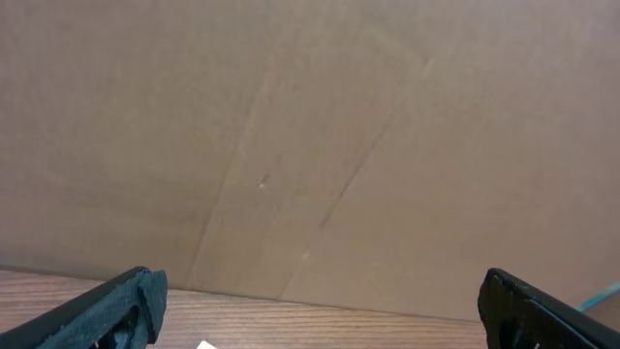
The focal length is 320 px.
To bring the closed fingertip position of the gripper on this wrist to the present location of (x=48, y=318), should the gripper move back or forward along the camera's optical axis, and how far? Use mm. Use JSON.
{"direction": "back", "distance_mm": 32}

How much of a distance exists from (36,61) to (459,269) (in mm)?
613

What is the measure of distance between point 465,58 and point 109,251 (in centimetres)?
47.6

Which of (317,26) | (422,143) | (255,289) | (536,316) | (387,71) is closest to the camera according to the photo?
(536,316)

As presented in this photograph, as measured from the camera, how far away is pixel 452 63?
0.308m

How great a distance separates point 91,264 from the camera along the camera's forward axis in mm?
416

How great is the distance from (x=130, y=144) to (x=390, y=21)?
27.7 cm

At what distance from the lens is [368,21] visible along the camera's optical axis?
275mm

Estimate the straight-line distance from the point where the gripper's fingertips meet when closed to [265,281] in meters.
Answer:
0.415

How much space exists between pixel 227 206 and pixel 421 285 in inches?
14.73

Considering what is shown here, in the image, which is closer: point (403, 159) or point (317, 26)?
point (317, 26)

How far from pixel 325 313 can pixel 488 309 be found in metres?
0.488

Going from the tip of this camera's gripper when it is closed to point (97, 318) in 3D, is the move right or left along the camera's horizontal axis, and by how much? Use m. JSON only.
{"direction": "left", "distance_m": 0.046}

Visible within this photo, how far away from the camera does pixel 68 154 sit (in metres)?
0.315

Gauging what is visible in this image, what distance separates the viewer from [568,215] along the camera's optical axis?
48.2 centimetres

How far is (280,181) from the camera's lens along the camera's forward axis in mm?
369

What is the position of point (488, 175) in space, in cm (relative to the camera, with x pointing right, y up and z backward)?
(23.1, -0.1, -40.8)

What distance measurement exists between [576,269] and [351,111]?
22.97 inches

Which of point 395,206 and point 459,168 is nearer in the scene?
point 459,168

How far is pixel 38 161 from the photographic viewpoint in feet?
1.038

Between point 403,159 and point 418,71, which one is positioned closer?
point 418,71

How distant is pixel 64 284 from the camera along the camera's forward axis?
1.331 feet

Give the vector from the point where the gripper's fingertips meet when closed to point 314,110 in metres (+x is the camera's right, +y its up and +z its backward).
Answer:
(0.004, 0.100, -0.225)

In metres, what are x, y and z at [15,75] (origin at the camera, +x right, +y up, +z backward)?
(-0.253, 0.086, -0.267)

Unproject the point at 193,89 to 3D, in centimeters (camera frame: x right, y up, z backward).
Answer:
(-11.0, 7.9, -29.1)

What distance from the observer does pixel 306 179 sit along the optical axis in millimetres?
373

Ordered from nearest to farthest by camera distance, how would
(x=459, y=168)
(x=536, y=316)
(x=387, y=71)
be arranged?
1. (x=536, y=316)
2. (x=387, y=71)
3. (x=459, y=168)
